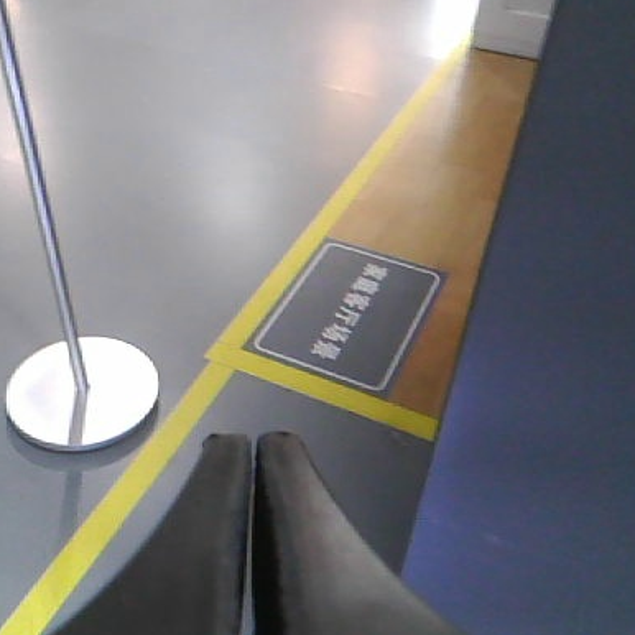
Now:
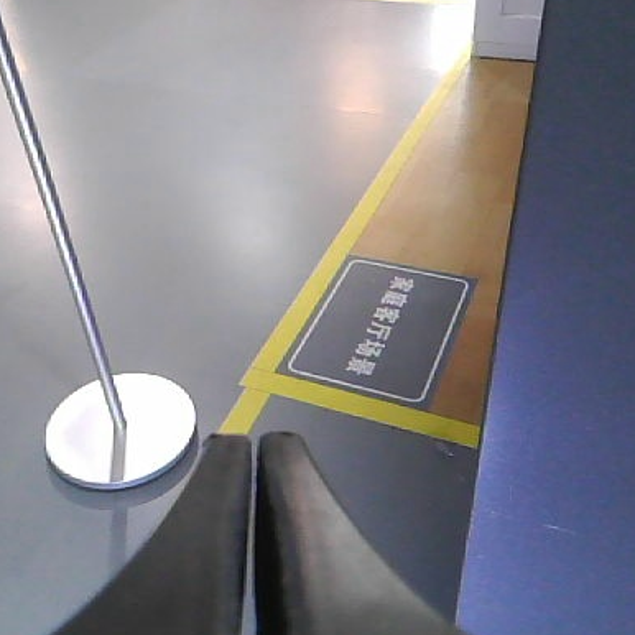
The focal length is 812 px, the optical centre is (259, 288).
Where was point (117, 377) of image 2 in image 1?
[83, 340]
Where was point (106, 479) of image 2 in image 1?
[64, 441]
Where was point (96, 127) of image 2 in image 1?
[85, 81]
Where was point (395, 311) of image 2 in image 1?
[365, 298]
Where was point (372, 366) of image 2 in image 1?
[337, 350]
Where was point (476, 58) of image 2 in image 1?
[474, 49]
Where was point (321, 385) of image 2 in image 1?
[285, 365]
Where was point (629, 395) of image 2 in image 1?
[571, 426]
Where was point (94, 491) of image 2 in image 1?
[51, 451]
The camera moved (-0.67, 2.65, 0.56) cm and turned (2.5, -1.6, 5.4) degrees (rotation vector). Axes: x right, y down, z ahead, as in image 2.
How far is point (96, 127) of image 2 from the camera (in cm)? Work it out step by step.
Match in image 1: (85, 81)
Lens distortion: small
Corrected for the turn = (85, 81) rotated by (-2.5, 1.6, -5.4) degrees = (93, 135)
Disparity in y = 135 - 127 = 8 px, too small to triangulate
Estimated depth ≈ 269.0 cm
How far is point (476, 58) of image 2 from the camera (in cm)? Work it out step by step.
Match in image 1: (474, 49)
Lens distortion: small
Corrected for the turn = (474, 49) rotated by (-2.5, 1.6, -5.4) degrees = (474, 65)
Disparity in y = 65 - 58 = 7 px, too small to triangulate
Estimated depth ≈ 292.1 cm
